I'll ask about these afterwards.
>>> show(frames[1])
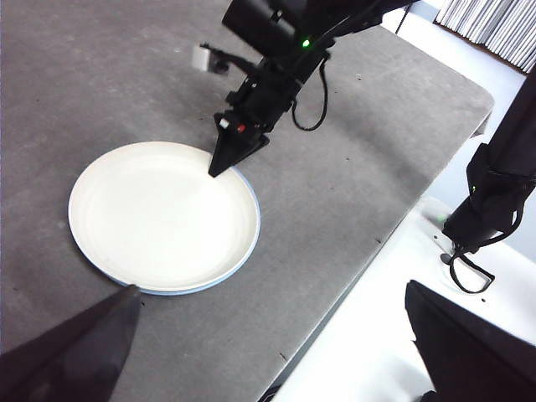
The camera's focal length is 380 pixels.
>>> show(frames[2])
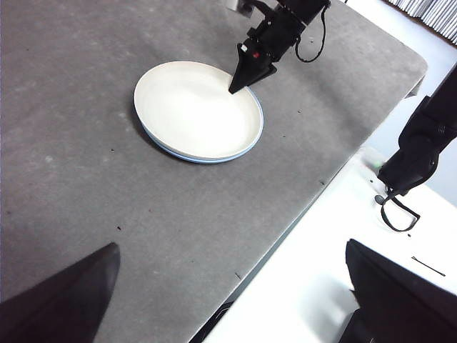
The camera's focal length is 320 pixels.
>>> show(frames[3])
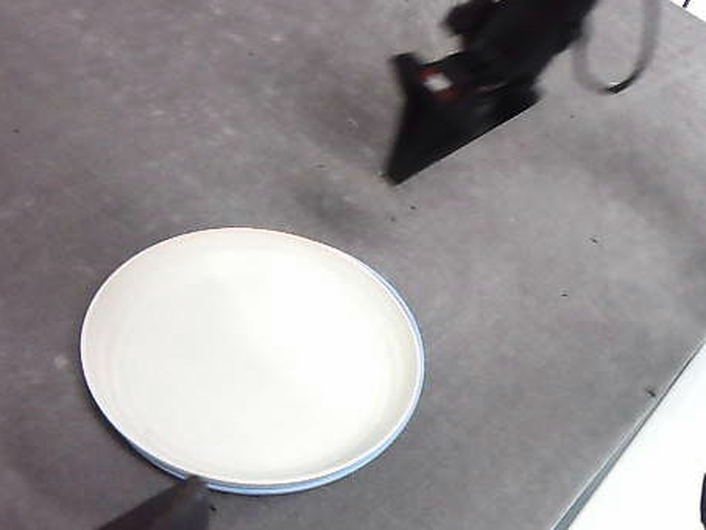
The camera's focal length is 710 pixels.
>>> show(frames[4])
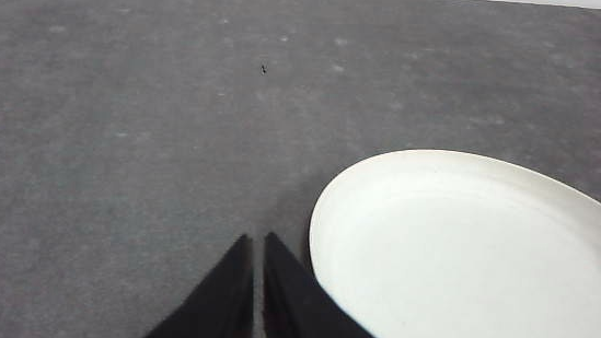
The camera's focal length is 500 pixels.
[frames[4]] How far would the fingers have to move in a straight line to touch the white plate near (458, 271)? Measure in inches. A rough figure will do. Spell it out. eight inches
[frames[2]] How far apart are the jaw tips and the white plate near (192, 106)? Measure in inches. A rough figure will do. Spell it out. eighteen inches
